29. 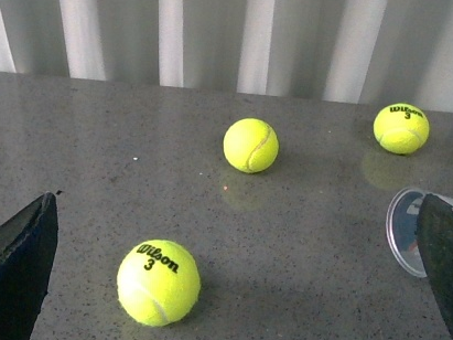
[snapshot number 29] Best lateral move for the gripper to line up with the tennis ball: left.
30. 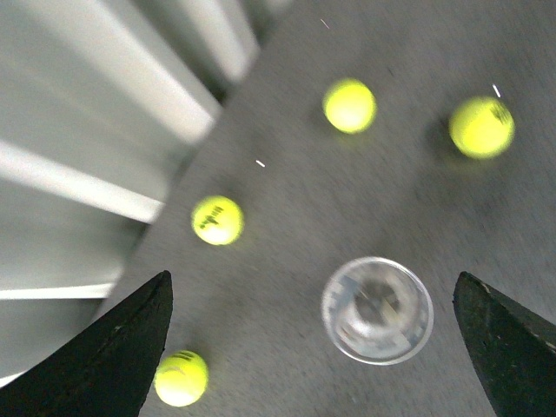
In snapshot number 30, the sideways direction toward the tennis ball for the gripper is right.
